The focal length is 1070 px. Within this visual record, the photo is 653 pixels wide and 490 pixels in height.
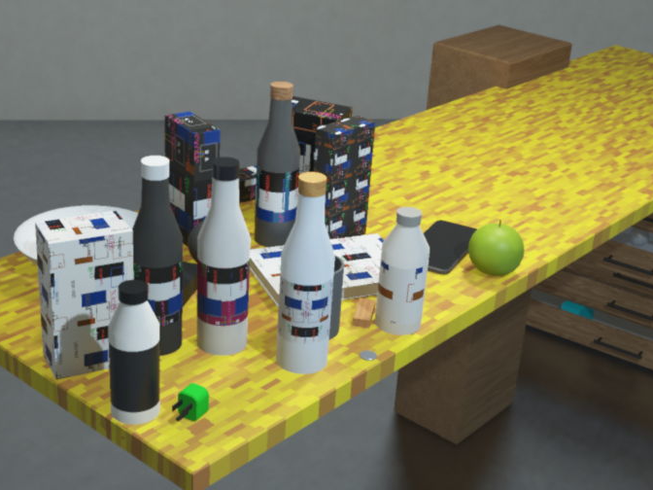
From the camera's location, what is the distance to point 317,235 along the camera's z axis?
1160 millimetres

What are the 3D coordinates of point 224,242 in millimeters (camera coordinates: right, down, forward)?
(-113, -3, 1186)

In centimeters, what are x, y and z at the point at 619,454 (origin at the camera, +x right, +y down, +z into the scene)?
(73.9, 52.8, 268.7)

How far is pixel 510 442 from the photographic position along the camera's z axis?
270.3 cm

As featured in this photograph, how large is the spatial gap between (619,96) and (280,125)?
109.0 cm

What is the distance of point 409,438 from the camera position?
2.691 meters

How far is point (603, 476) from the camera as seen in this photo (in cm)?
260.0

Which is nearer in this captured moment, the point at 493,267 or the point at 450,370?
the point at 493,267

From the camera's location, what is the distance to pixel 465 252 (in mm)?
1522

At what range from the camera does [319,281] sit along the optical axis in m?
1.173

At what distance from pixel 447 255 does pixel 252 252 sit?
0.911ft

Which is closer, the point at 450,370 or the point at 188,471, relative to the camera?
the point at 188,471

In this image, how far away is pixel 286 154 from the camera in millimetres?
1453

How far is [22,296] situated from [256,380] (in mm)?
346

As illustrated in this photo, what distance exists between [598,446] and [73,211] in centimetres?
170.0

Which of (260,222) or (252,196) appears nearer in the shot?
(260,222)

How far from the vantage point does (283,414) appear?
1.147m
